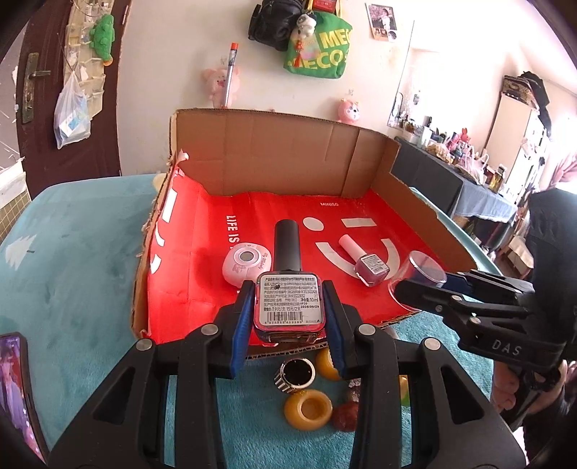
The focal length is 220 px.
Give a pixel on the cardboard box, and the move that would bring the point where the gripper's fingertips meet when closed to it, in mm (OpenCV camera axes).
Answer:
(274, 152), offset (-18, -153, 192)

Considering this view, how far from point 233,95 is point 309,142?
942 mm

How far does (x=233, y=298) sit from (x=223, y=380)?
0.08m

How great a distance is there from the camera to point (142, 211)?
0.28m

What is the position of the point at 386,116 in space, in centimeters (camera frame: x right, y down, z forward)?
(67.8, -77.6, 126.8)

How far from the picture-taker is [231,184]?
335 mm

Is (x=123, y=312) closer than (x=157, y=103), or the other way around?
(x=123, y=312)

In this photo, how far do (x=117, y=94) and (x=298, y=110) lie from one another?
1.13m

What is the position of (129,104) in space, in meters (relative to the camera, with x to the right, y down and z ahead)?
(-0.930, -0.748, 0.910)

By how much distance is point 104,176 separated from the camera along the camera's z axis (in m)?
0.93

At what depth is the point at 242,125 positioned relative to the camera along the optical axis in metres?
0.28

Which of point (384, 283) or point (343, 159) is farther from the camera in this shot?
point (343, 159)

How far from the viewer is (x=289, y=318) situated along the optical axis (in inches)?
3.79

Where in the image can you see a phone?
(18, 390)

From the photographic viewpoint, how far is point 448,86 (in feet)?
3.70

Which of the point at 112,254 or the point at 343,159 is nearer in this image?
the point at 112,254

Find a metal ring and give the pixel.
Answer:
(294, 375)

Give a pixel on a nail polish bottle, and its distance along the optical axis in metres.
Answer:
[289,307], 0.100 metres

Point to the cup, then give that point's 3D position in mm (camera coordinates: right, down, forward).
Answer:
(420,269), at (101, 29, 145)

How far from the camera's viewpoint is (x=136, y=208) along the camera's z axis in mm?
281

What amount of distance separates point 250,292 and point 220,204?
9.52 inches

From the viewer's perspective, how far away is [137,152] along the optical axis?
1.12 meters
